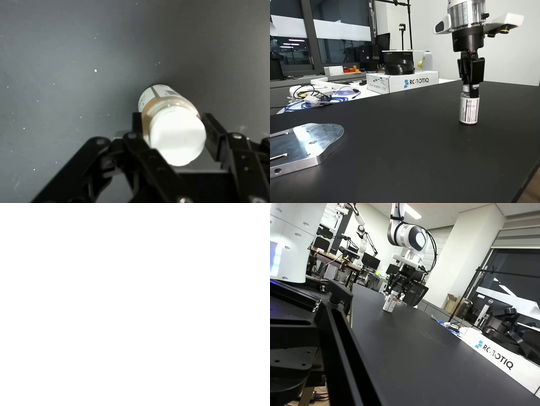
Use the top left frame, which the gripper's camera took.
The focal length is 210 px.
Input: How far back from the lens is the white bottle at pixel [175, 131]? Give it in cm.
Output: Looks like 14.4 centimeters.
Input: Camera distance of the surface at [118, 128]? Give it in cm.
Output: That's 26.1 centimeters.
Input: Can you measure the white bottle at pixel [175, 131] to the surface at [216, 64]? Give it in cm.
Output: Looks like 13.6 centimeters.
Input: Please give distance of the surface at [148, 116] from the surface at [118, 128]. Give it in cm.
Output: Just about 10.8 centimeters.
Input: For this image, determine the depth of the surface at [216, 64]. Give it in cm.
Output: The depth is 24.3 centimeters.
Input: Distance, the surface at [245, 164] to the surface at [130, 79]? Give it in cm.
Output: Straight line: 17.3 centimeters.
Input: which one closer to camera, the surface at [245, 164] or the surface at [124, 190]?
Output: That's the surface at [245, 164].
